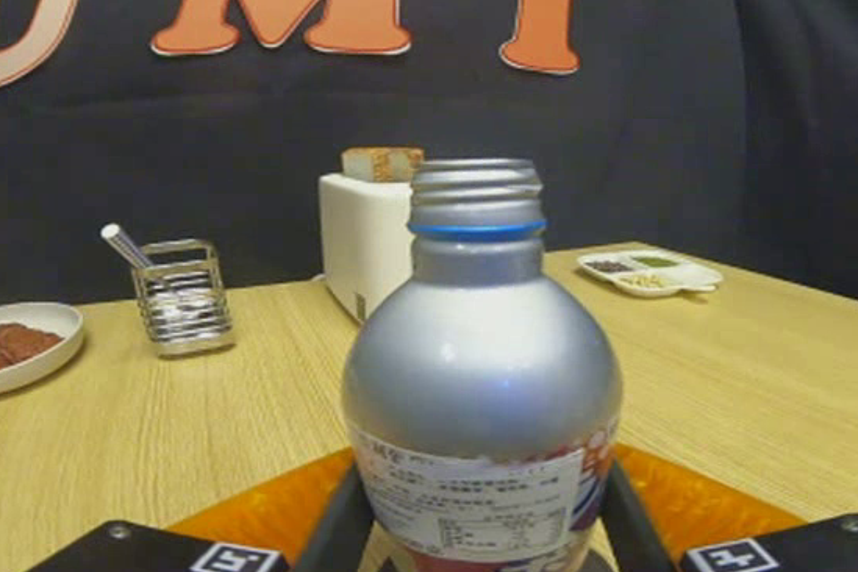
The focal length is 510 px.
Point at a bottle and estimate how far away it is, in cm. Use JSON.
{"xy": [482, 386], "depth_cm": 9.1}
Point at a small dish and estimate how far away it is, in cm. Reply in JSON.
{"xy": [52, 316], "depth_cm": 33.1}
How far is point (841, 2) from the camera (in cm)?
51.9
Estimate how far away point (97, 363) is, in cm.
29.7
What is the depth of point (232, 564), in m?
0.070
